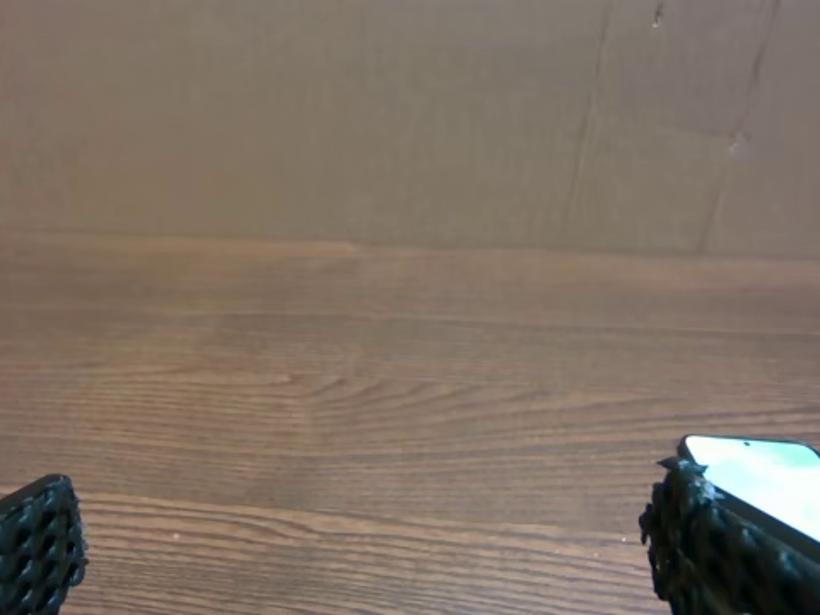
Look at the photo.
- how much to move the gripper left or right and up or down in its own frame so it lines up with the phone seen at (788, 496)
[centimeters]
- 23.7 cm to the right and 14.8 cm down
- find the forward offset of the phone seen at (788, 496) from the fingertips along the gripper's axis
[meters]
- about 0.150 m
